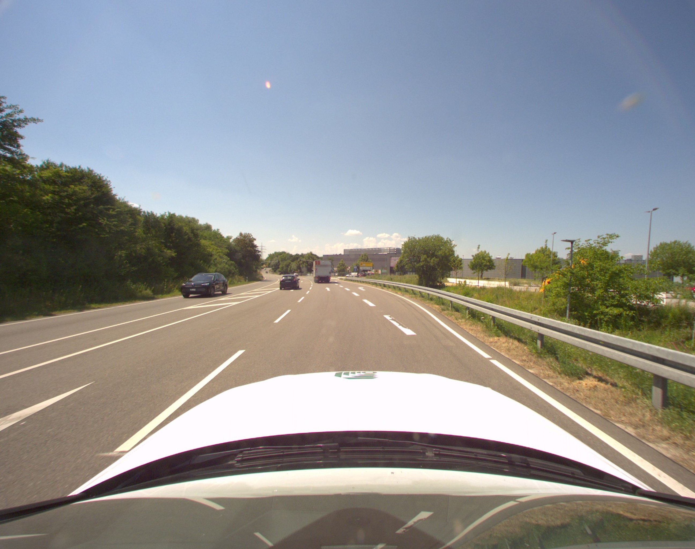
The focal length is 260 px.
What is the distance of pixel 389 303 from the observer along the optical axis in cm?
1351

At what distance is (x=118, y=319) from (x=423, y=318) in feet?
34.6

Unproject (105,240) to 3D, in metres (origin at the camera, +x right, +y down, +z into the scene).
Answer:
(-15.71, -2.07, 16.56)

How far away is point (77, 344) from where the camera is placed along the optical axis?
18.9ft

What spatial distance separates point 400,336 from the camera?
21.1 feet

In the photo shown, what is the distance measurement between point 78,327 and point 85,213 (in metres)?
12.4

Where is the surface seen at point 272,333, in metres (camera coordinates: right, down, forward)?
(-2.06, 1.55, 6.74)

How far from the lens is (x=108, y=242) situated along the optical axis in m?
16.3

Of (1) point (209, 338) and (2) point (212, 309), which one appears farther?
(2) point (212, 309)

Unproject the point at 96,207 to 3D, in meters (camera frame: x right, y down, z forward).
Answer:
(-16.39, -4.17, 16.69)

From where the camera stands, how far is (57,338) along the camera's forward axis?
638cm

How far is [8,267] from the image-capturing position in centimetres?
1202

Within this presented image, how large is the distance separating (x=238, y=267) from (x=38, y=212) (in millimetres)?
39283

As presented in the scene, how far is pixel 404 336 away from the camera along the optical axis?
6420 millimetres

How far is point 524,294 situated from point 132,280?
99.5 feet

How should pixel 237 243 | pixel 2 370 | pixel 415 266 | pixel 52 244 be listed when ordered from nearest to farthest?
pixel 2 370, pixel 52 244, pixel 415 266, pixel 237 243

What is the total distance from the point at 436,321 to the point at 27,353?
966cm

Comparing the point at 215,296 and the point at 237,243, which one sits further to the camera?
the point at 237,243

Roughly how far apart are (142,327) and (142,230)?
21.1 m

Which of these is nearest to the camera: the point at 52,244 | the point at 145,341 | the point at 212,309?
the point at 145,341

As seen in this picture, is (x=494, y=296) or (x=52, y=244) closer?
(x=52, y=244)

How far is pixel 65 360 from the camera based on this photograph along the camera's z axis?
4.64m

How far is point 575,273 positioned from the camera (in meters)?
13.8
